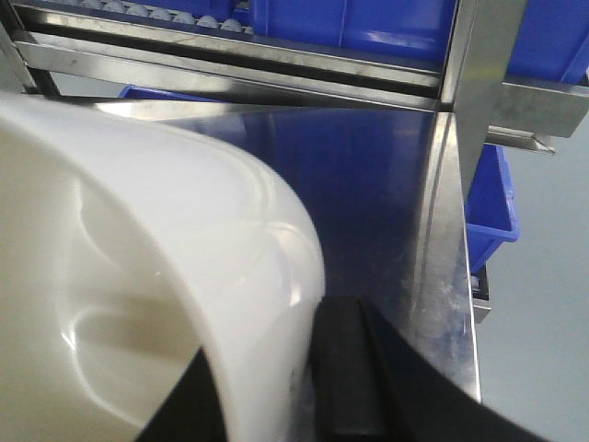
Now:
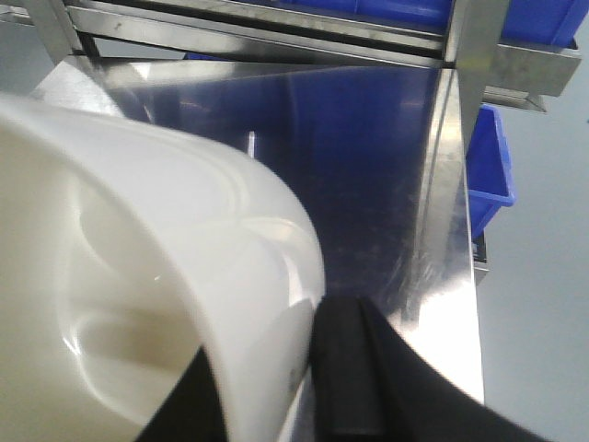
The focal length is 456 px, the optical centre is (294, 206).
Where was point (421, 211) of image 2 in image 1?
[416, 298]
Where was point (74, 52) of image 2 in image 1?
[27, 90]
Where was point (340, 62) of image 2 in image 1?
[323, 101]
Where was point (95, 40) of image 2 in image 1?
[52, 76]
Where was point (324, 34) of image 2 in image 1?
[305, 71]
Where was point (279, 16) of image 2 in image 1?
[254, 50]
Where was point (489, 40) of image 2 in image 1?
[491, 78]
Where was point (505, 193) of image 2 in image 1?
[508, 228]
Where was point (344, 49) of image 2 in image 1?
[328, 88]
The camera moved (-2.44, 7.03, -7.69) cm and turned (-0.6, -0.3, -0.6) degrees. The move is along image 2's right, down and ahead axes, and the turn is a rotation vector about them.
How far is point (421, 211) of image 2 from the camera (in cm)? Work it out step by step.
Same point in image 1: (416, 298)
Lens distortion: small
Without the rotation = (416, 298) rotated by (0.6, 0.3, 0.6) degrees = (417, 294)
Shift in y = 294 - 211 = 83 px
Pixels from centre = 294 - 206 = 88 px
Depth = (focal length · move down - pixels from centre · move ahead) / shift = (456 · 7.03 - 88 · (-7.69)) / 83 = (3205.68 - (-676.72)) / 83 = 3882.4 / 83 = 46.8 cm
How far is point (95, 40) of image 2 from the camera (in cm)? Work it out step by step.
Same point in image 1: (52, 76)
Lens distortion: small
Without the rotation = (52, 76) rotated by (0.6, 0.3, 0.6) degrees = (56, 69)
Shift in x = 56 - 95 = -39 px
Pixels from centre = 56 - 294 = -238 px
Depth = (focal length · move right - pixels from centre · move ahead) / shift = (456 · (-2.44) - (-238) · (-7.69)) / (-39) = (-1112.64 - 1830.22) / (-39) = -2942.86 / (-39) = 75.5 cm
